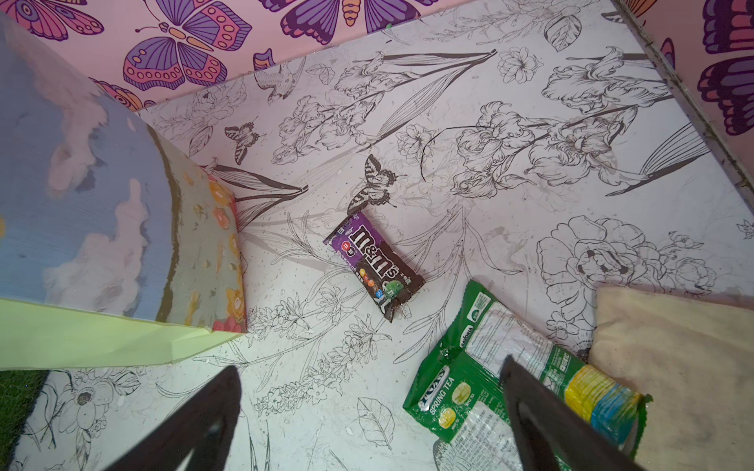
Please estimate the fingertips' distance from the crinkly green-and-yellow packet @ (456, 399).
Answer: About 17.4 cm.
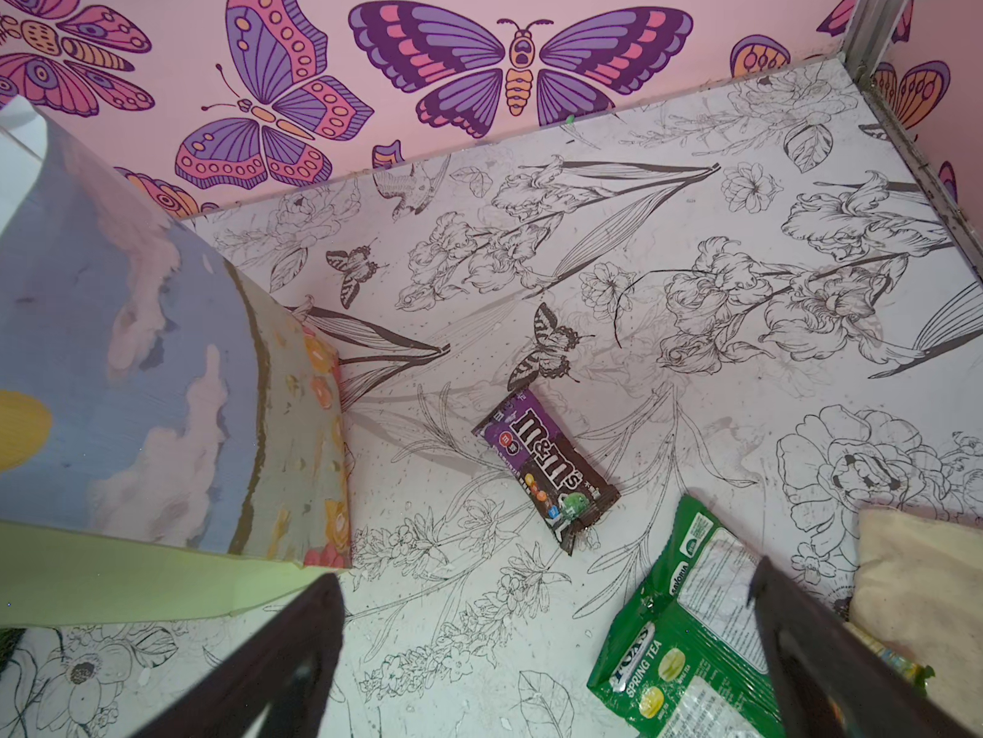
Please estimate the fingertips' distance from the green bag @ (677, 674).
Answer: About 20.7 cm.
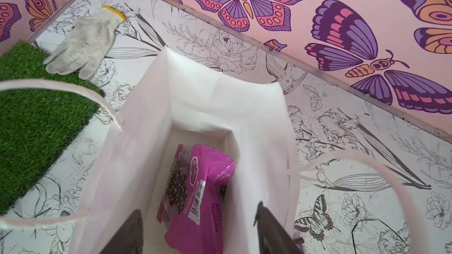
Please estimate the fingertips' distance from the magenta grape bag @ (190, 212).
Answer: About 17.4 cm.
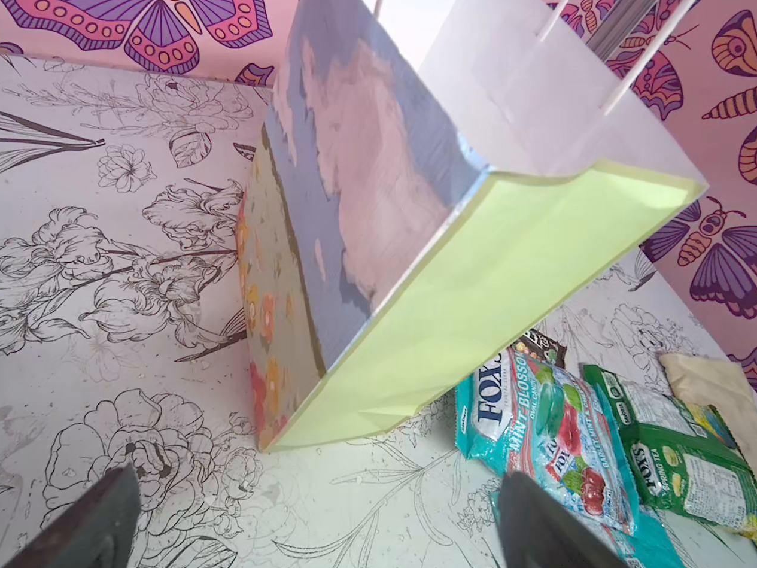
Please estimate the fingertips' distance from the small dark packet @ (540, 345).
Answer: About 40.9 cm.
